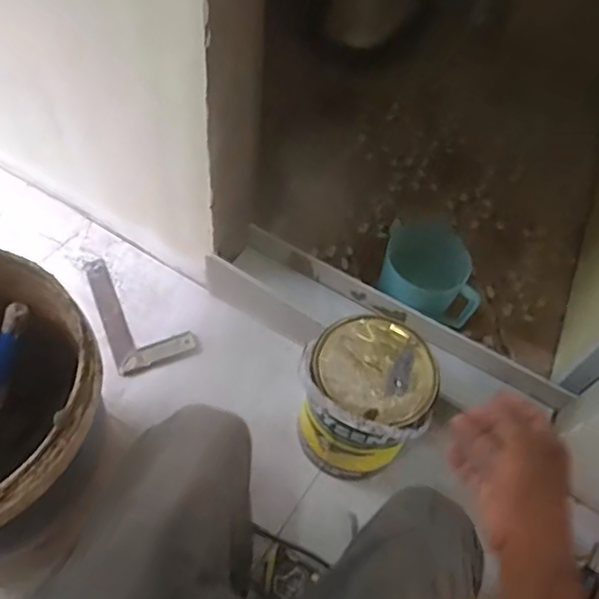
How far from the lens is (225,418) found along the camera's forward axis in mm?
642

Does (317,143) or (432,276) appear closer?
(432,276)

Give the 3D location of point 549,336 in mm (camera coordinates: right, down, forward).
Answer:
(441, 65, 1017)

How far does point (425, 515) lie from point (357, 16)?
1.183 m

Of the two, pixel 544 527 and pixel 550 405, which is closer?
pixel 544 527

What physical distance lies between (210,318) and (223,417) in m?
0.373

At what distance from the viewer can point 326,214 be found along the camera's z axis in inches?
44.07

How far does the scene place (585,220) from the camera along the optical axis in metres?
1.177

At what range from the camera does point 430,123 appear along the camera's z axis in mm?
1316

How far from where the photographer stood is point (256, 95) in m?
0.775

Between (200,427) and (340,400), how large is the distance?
0.174m

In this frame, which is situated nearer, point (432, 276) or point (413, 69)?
point (432, 276)

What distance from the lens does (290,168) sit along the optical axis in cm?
111.9

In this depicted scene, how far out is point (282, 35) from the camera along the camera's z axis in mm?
1268

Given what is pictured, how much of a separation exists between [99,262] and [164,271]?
0.381 ft

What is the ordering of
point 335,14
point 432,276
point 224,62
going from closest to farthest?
point 224,62 < point 432,276 < point 335,14

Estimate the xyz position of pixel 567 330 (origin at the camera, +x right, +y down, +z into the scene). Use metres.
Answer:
(0.464, 0.054, 1.001)

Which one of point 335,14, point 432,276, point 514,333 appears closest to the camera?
point 432,276

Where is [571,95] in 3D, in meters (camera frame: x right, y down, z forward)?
(0.690, -0.518, 1.466)

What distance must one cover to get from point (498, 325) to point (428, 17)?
2.924 ft

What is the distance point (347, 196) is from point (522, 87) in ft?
2.130

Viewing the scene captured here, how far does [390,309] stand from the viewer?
3.105 ft

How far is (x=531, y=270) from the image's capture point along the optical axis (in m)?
1.097
